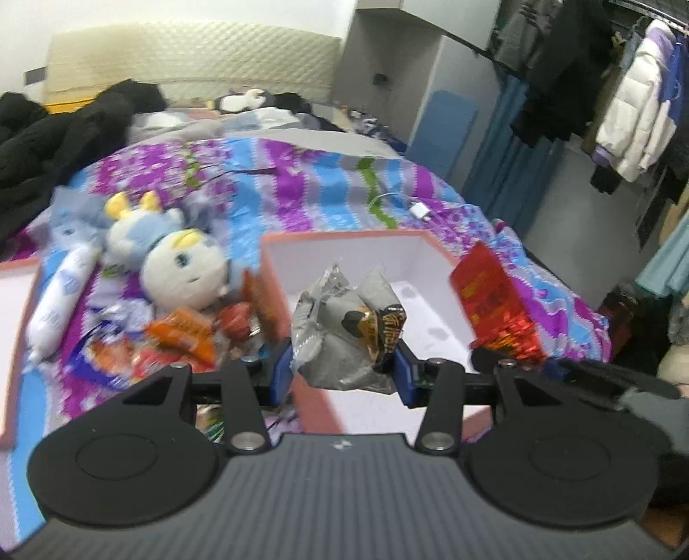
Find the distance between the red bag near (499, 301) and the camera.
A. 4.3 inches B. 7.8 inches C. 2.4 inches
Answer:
B
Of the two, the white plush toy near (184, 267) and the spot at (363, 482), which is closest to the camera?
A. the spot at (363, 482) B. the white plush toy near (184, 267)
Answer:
A
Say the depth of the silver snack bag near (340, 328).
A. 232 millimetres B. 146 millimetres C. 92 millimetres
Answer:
B
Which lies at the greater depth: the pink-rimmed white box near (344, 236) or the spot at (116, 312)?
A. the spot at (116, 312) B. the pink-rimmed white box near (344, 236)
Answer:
B
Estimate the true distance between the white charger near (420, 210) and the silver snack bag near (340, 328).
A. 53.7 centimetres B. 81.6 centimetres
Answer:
B
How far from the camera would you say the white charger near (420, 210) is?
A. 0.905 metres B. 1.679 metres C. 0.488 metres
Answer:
A
